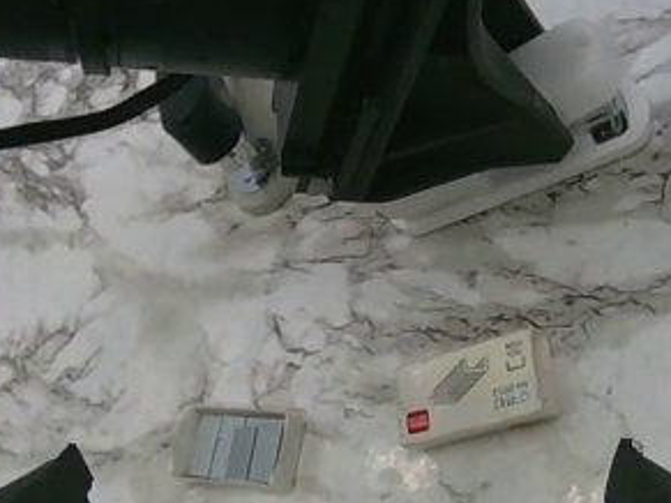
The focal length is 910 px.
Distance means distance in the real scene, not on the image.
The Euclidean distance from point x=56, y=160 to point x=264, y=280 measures 19.6 cm.
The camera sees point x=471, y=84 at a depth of 26.3 cm.
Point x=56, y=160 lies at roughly 53.7 cm from the camera.
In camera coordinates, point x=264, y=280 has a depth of 40.4 cm.
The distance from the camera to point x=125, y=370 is 43.2 cm.
